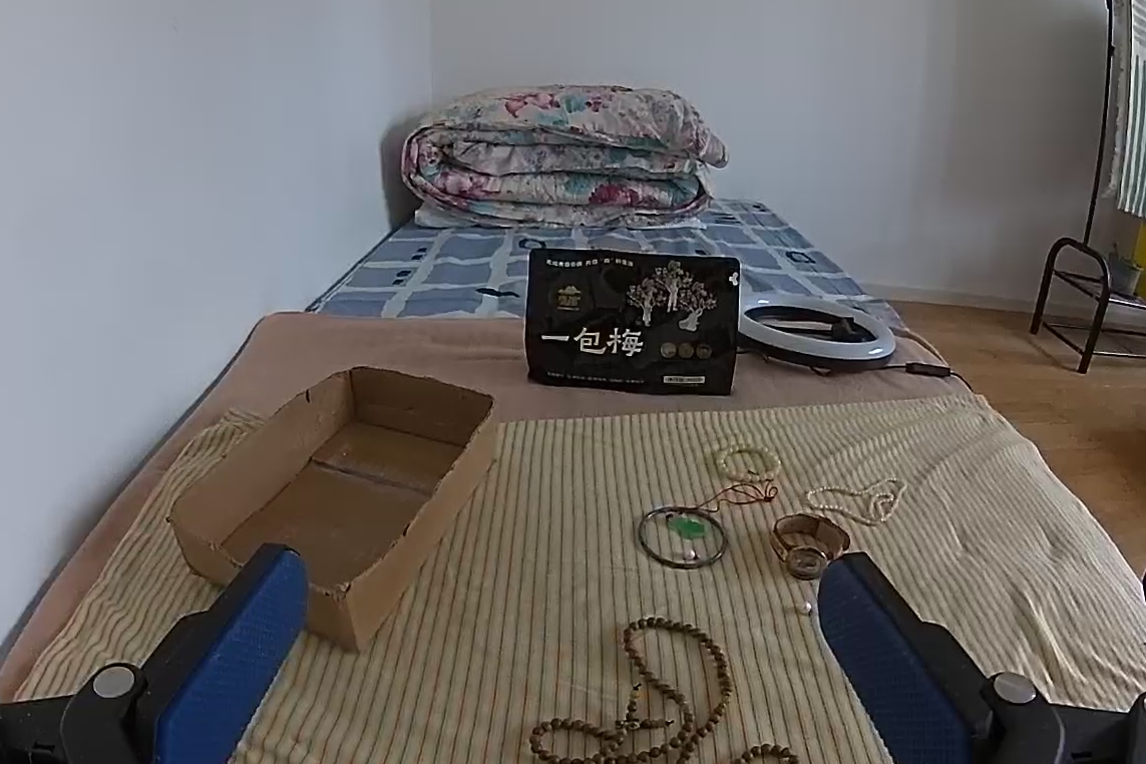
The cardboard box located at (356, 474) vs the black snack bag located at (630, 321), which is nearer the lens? the cardboard box
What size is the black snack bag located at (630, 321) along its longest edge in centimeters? about 23.4 cm
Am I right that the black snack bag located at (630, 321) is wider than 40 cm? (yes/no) no
